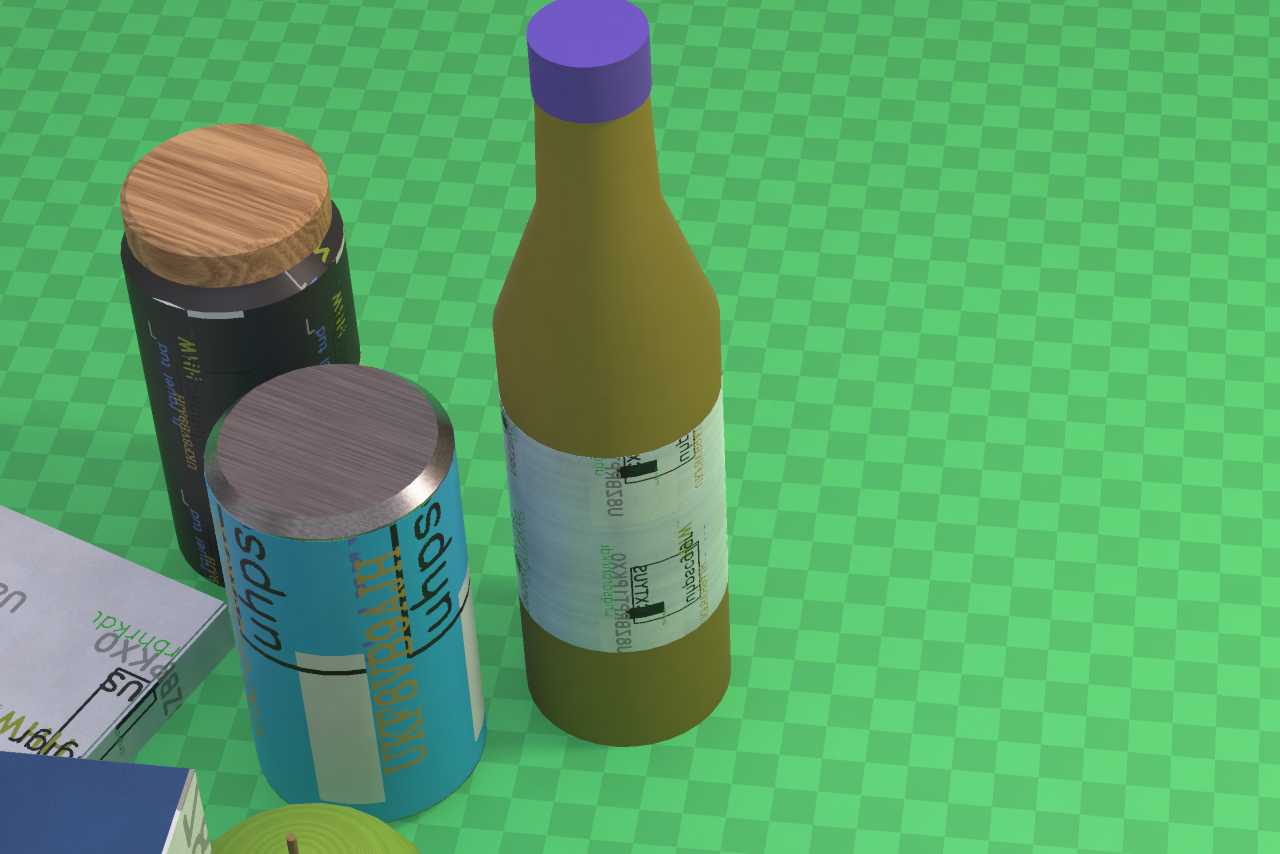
the can at (349, 588) depth (from camera) = 83.2 cm
d(the jar at (228, 291), the can at (349, 588)) = 10.2 cm
estimated 3D distance, the point at (844, 665) to the point at (1116, 467) = 11.8 cm
relative depth the bottle at (611, 404) wrt the point at (161, 794) = 12.4 cm
